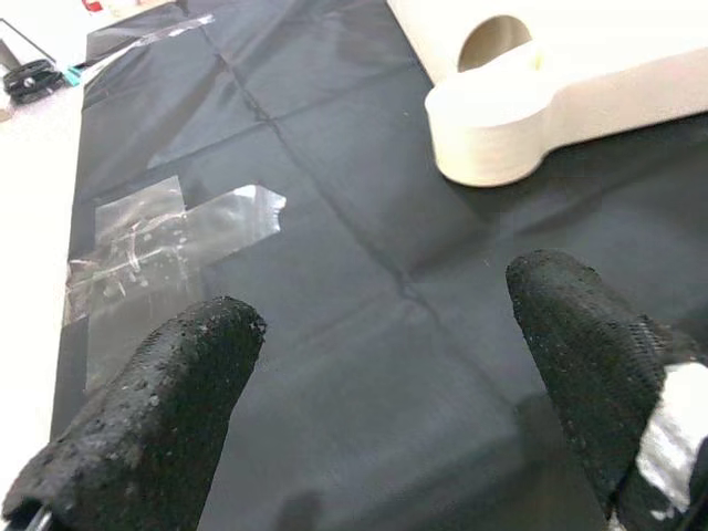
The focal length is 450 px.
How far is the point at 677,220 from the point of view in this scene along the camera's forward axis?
0.609 ft

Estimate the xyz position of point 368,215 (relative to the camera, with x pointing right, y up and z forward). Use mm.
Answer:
(5, 28, 230)

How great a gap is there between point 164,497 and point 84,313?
0.651 ft

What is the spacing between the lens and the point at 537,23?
226 millimetres

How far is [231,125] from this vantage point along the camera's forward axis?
0.333m

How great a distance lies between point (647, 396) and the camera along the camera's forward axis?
59 mm

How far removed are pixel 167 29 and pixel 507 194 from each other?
0.524m

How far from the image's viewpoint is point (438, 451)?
0.483ft

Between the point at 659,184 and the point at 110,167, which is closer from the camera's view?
the point at 659,184

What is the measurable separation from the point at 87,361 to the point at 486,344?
17.4 centimetres

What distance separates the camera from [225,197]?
0.267 meters

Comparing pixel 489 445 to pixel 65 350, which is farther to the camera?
pixel 65 350

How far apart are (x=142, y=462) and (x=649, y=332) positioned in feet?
0.233

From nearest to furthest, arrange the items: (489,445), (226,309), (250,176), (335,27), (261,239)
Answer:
(226,309) → (489,445) → (261,239) → (250,176) → (335,27)

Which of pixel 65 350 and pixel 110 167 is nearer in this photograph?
pixel 65 350

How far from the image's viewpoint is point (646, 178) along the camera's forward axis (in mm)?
204

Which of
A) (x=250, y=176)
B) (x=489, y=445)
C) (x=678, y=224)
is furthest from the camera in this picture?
(x=250, y=176)

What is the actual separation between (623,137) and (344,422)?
194 mm

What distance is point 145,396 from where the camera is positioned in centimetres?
6.2

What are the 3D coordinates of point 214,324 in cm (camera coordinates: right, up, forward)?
(-2.6, -1.0, 8.2)

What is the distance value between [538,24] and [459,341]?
0.556ft

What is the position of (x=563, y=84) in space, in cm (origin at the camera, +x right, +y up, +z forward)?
(8.9, 8.2, 19.6)

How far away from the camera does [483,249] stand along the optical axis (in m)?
0.198
